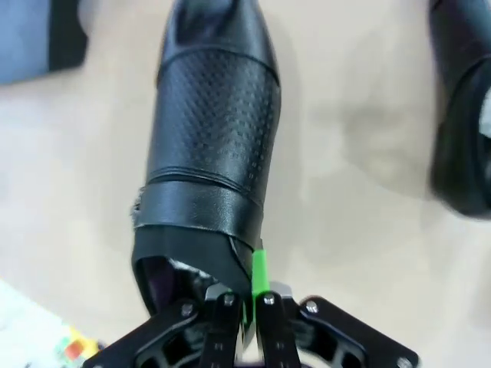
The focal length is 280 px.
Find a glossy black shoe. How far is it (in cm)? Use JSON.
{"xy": [198, 220], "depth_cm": 11.5}
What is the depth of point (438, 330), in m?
0.248
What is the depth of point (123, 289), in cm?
32.1
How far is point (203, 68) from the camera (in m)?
0.128
